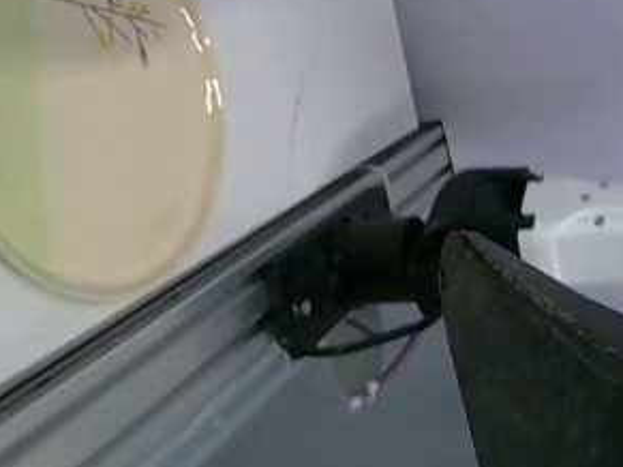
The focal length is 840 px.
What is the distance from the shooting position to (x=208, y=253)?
1.666 feet

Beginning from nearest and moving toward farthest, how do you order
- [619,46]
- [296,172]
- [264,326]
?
[264,326]
[296,172]
[619,46]

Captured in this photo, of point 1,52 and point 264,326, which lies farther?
point 264,326

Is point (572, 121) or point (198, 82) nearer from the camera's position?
point (198, 82)

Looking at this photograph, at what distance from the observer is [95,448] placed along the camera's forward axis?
0.411 m

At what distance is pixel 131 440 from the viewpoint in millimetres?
435

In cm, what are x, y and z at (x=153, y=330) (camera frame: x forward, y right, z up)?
(45.5, -8.6, -5.2)

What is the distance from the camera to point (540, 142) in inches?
32.98

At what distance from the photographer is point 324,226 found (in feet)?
2.039

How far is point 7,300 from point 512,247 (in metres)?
0.306

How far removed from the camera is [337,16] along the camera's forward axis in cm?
68.8

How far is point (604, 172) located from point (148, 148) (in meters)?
0.517

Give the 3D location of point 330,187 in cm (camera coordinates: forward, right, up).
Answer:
(65.5, 1.4, 3.7)

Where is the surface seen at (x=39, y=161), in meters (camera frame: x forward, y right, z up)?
(0.386, -0.129, 0.034)

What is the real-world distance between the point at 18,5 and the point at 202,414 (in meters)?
0.248

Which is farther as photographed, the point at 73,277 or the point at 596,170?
the point at 596,170

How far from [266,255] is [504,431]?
0.439m

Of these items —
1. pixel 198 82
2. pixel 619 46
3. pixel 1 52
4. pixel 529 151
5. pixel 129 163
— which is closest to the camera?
pixel 1 52

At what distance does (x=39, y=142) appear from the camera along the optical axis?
38.7 centimetres

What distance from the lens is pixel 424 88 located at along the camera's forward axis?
865mm

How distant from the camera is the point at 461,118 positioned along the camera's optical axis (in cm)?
86.1

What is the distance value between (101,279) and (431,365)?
1.458 feet

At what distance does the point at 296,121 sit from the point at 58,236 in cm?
25.9
